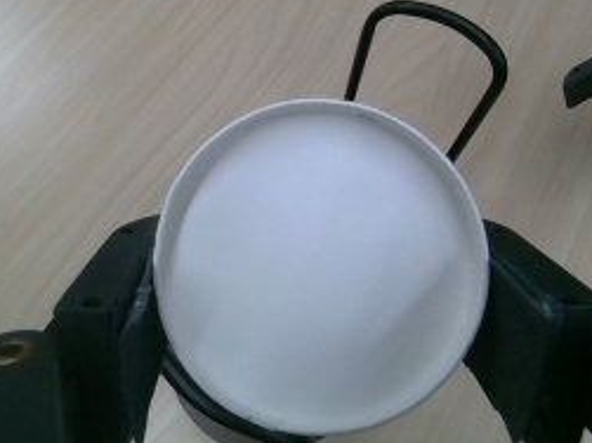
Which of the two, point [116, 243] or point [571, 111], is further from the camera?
point [571, 111]
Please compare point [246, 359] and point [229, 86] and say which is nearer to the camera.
point [246, 359]
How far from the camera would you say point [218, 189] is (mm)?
about 85 mm
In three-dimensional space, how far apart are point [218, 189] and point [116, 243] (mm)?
about 21 mm
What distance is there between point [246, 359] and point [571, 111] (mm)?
about 368 mm
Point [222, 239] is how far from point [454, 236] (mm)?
about 38 mm
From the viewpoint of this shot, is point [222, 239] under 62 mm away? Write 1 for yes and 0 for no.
0
